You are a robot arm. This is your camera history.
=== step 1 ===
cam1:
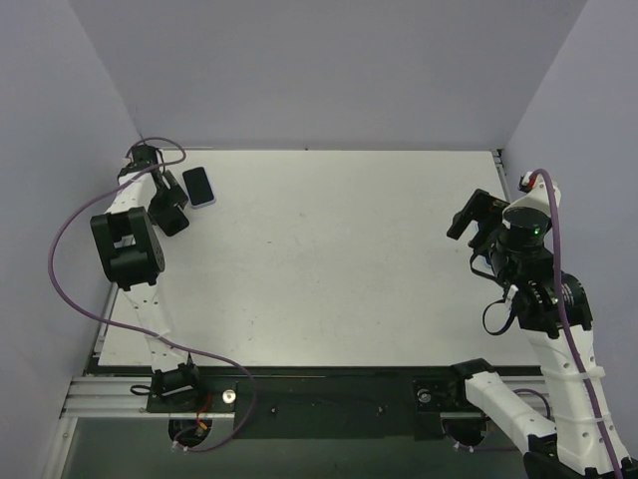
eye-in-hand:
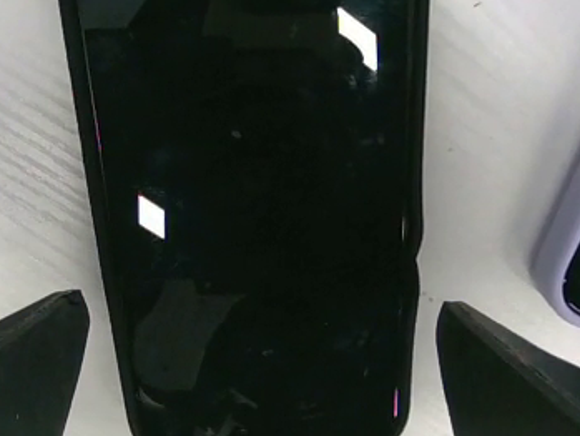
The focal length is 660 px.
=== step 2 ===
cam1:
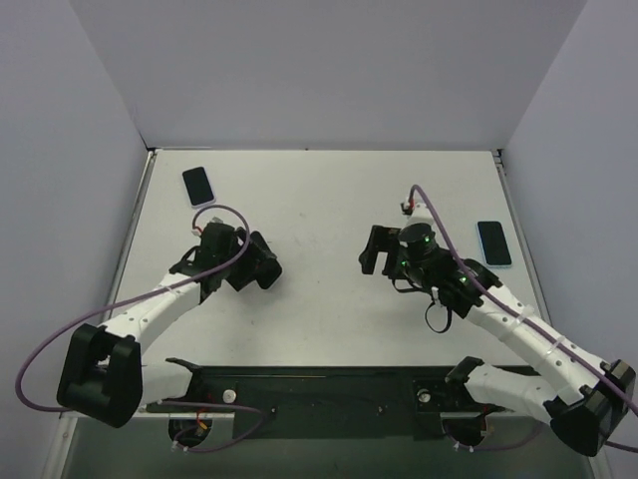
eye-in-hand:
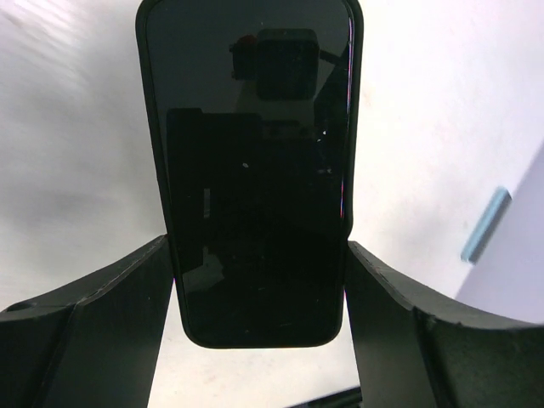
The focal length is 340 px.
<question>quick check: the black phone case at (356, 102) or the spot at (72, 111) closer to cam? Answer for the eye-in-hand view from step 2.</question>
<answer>The black phone case at (356, 102).</answer>
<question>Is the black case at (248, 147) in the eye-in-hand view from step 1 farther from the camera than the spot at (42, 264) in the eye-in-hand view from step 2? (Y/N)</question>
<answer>N.</answer>
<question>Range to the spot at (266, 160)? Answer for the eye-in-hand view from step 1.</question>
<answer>Approx. 14.6 cm.</answer>
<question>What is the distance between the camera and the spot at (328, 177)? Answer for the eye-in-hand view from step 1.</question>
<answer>Approx. 14.8 cm.</answer>
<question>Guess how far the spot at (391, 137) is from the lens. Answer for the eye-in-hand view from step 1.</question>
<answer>Approx. 14.6 cm.</answer>
